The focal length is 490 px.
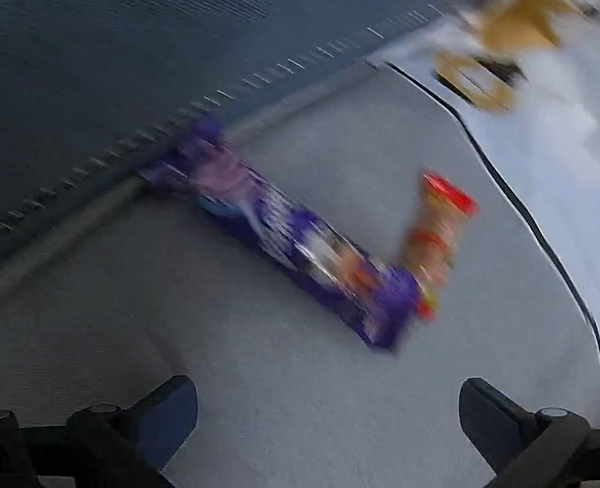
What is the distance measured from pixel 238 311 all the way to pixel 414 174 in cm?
11.3

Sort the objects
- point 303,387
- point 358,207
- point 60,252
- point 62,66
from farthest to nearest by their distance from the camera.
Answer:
point 358,207 > point 303,387 > point 60,252 > point 62,66

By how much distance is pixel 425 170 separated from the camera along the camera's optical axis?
24.1 cm

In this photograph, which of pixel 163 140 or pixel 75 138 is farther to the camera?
pixel 163 140

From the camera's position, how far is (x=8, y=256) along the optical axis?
15.0cm

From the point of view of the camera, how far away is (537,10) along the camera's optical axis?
0.276 meters

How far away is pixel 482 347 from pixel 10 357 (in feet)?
0.684

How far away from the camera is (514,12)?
0.290m

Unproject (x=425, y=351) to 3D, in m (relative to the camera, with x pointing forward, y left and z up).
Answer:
(0.213, -0.057, -0.049)

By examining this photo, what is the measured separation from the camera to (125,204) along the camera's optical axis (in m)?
0.182

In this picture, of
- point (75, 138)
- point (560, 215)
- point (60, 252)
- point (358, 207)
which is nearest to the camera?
point (75, 138)

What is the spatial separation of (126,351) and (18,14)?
125 mm

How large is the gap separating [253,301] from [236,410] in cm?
4.3

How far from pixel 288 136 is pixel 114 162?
88 millimetres

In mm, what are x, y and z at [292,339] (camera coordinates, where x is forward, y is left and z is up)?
(191, 3, -38)

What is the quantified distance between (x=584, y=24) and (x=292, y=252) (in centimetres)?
27.1

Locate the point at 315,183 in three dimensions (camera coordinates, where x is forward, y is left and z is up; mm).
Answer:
(217, -7, 27)

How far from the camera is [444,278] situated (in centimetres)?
22.6

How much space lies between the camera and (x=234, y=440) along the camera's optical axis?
0.171 metres

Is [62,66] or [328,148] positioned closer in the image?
[62,66]

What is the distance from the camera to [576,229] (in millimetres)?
283

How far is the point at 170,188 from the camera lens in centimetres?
17.9
